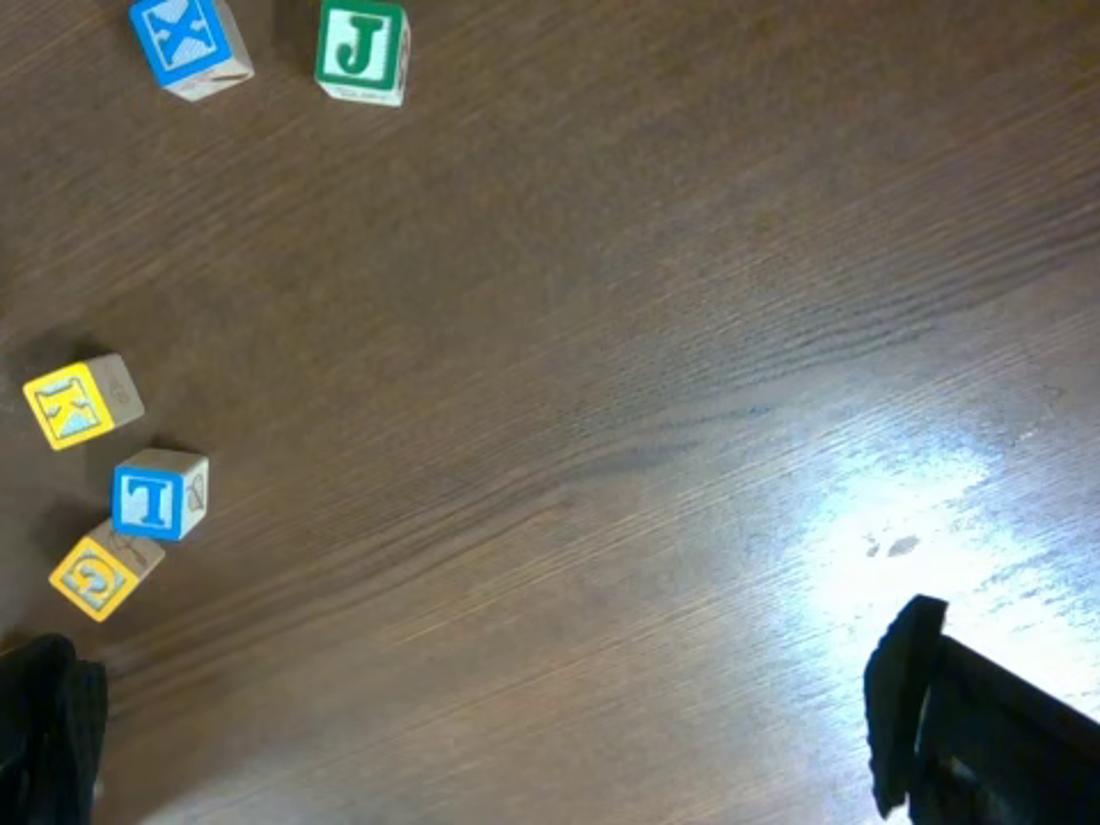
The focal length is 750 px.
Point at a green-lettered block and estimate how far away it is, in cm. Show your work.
Location: (365, 49)
Opposite edges: (320, 46), (409, 57)
Span in pixels = √((409 - 320)² + (57 - 46)²) = 90 px
True span ≈ 3.3 cm
Distance = focal length × true span / span in pixels = 750 × 3.3 / 90 = 27.5 cm
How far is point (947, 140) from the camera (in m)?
0.301
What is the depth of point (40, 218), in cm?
32.3
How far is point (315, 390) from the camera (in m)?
0.334
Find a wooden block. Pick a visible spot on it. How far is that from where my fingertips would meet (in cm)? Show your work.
Where the fingertips would meet: pixel (445, 683), depth ≈ 9.5 cm
Wooden block: pixel (83, 399), depth ≈ 30.7 cm
Ahead = object depth - fingertip depth = 30.7 - 9.5 = 21.2 cm
Right of the fingertips ≈ -15.0 cm
Down from the fingertips ≈ -3.9 cm
Straight-line distance = √(ahead² + right² + down²) = √(21.2² + (-15.0)² + (-3.9)²) = 26.3 cm
